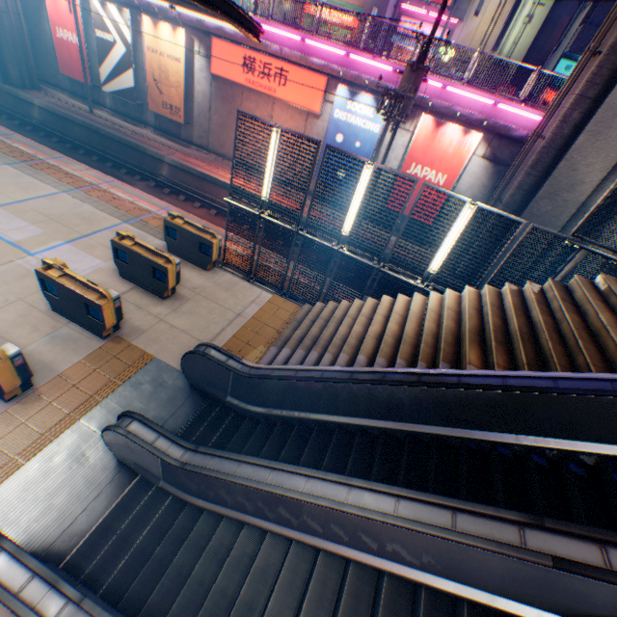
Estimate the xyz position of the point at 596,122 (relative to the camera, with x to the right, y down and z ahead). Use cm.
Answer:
(969, -625, 1038)

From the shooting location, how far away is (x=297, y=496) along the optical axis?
3.68 meters

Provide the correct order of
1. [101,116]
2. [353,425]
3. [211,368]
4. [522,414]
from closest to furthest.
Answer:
[522,414], [353,425], [211,368], [101,116]

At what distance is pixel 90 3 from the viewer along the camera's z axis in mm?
17562

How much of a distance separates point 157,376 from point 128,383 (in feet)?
1.92

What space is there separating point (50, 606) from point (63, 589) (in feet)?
0.55

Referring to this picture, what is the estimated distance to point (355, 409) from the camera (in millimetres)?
5406

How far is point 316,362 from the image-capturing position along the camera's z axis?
7.36 metres

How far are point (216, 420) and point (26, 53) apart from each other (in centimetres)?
2732

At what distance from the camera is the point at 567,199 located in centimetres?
1170

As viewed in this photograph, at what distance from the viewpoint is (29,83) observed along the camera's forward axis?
781 inches

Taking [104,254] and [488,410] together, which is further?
[104,254]

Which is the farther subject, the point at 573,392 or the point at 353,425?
the point at 353,425

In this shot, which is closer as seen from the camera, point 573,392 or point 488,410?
point 573,392

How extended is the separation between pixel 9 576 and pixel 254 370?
13.4 feet

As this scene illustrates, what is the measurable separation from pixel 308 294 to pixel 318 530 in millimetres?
7911

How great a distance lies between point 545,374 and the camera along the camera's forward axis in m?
4.10

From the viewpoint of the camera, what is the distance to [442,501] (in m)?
3.15

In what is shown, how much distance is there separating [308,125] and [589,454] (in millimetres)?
17454

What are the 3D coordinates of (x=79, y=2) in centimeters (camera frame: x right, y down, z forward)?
(-1271, -1699, 1712)

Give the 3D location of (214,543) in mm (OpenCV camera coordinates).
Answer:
(-1408, 3516, 4621)

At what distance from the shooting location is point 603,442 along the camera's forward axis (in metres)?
3.89

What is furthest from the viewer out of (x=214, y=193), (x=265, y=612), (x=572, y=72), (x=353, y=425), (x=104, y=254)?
(x=214, y=193)
